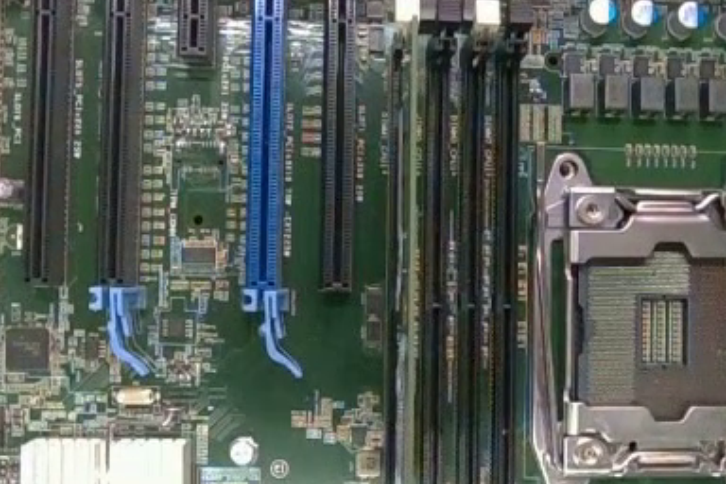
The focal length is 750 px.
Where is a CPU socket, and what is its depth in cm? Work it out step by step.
Pixel: (660, 288)
Endpoints: (667, 192), (670, 476)
Size in the image = √((670 − 667)² + (476 − 192)²) = 284 px
Actual size ≈ 8.2 cm
Depth = focal length × actual size / size in the image = 750 × 8.2 / 284 = 21.7 cm
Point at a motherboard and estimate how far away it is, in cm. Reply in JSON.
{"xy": [467, 171], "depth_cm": 21.6}
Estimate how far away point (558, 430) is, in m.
0.21
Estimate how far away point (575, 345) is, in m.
0.21
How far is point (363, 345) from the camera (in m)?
0.21
